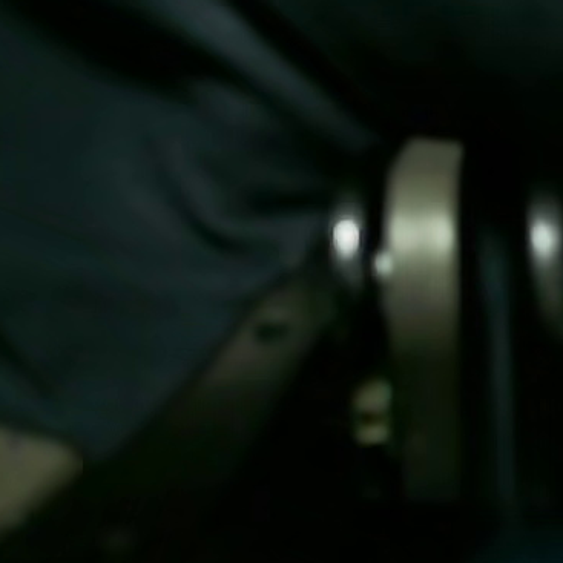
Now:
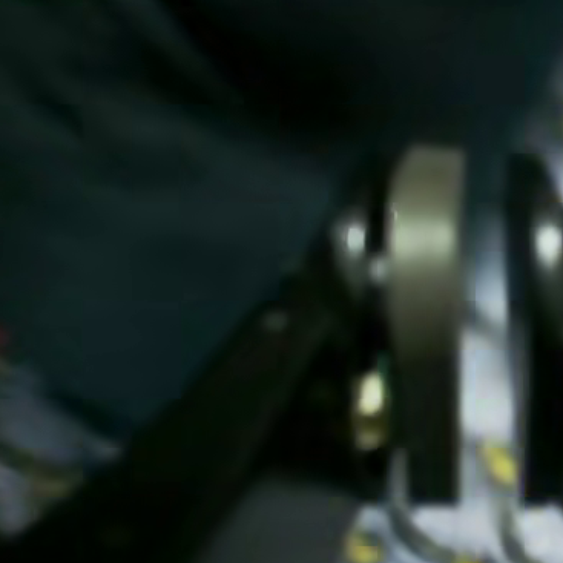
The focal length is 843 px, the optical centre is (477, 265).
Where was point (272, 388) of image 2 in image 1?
on the gripper
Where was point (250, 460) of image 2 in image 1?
on the gripper
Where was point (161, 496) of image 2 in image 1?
on the gripper
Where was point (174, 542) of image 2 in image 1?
on the gripper
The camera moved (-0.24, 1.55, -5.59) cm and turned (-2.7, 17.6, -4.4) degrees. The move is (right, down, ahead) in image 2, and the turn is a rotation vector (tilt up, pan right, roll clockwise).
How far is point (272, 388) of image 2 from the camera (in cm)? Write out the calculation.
Match in image 1: it moves with the camera, so can't triangulate
Estimated depth: about 7.5 cm
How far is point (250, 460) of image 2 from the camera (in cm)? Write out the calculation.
Match in image 1: it moves with the camera, so can't triangulate
Estimated depth: about 6.7 cm
